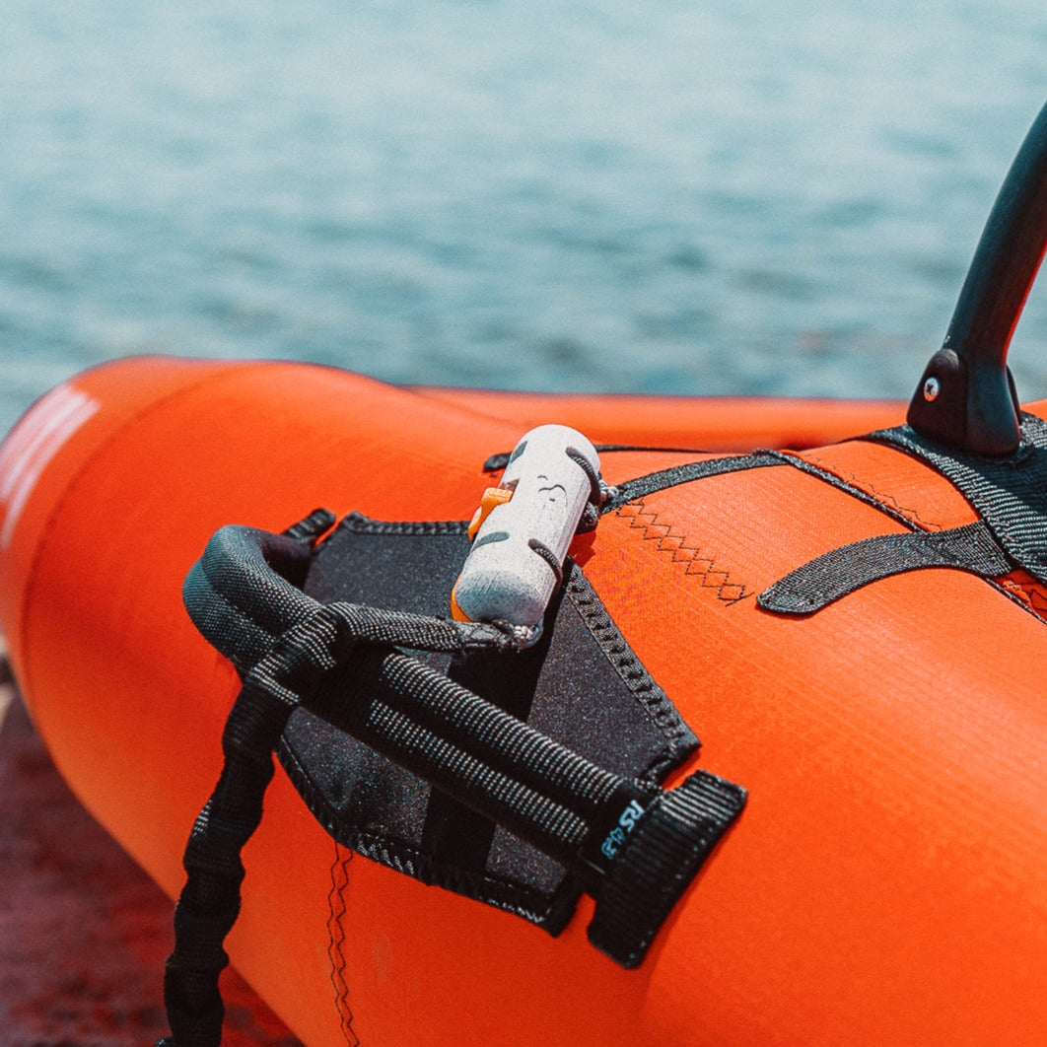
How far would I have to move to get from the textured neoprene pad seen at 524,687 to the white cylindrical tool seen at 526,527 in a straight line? 7.1 centimeters.
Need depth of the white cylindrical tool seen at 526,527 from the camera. 91.2 centimeters.
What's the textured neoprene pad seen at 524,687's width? 15.7 centimeters.
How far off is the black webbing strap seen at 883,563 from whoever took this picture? 92.7 centimeters.
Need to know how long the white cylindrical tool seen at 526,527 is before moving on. 9.5 centimeters.
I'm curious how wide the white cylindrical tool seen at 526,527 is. 4.3 centimeters.
